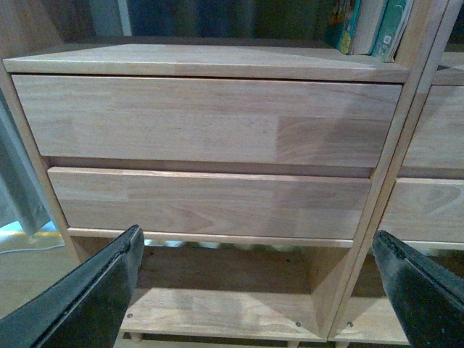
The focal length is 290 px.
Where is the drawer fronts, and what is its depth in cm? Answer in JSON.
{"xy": [206, 119], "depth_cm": 42.4}
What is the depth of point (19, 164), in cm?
94.5
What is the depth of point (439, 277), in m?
0.075
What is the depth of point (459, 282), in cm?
7.4
